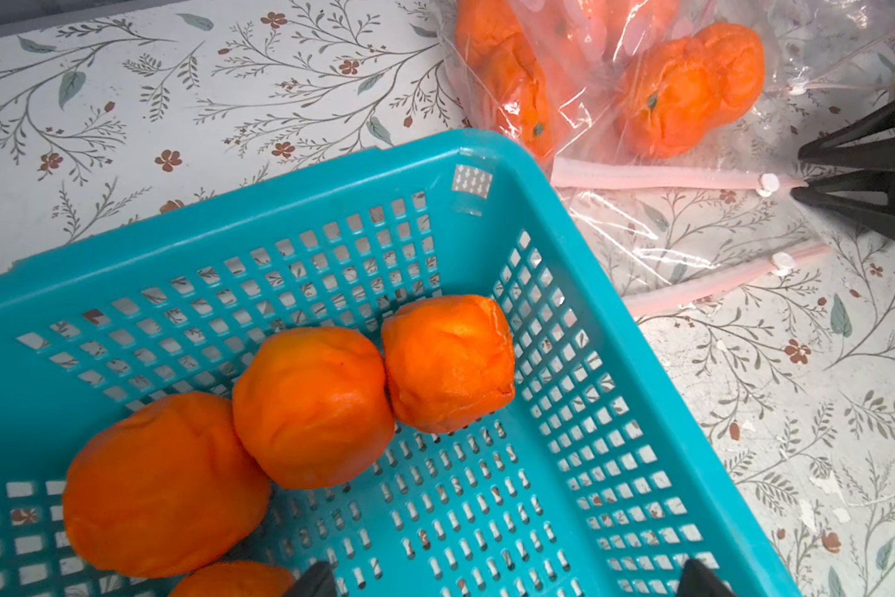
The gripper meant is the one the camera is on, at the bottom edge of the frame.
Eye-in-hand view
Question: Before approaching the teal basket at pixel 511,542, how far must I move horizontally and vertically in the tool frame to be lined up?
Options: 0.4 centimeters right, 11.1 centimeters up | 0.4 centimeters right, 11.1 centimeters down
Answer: 0.4 centimeters right, 11.1 centimeters down

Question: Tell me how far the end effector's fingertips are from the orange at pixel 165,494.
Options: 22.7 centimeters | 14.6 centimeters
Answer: 14.6 centimeters

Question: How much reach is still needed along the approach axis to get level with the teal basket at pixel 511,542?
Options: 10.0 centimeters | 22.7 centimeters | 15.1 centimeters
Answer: 10.0 centimeters

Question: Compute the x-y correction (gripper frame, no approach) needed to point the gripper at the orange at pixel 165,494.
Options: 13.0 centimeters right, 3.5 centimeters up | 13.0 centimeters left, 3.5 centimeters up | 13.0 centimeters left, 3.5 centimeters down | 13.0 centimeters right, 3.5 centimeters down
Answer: 13.0 centimeters left, 3.5 centimeters down

